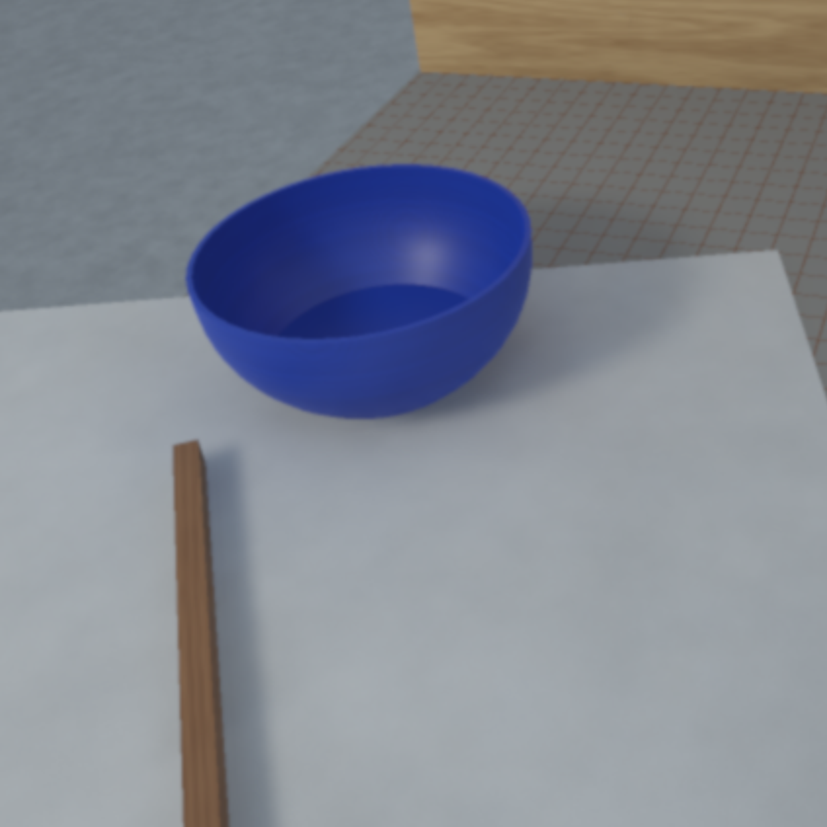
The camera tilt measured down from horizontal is 37 degrees.
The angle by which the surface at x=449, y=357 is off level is 77 degrees.
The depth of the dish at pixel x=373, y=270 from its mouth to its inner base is 5.0 cm.
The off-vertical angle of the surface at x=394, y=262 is 38 degrees.
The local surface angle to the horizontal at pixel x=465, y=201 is 83 degrees.
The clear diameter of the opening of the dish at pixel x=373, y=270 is 13.5 cm.
